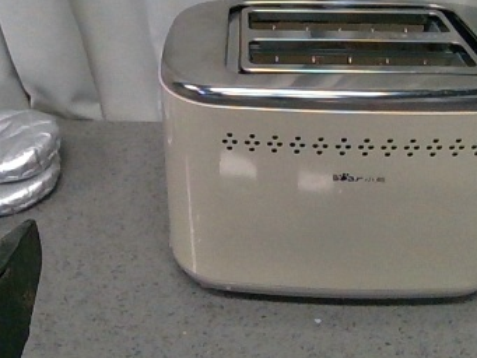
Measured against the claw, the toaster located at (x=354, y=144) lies right.
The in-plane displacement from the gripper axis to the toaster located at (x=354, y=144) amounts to 7 cm right and 11 cm down.
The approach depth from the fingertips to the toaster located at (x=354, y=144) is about 20 cm.
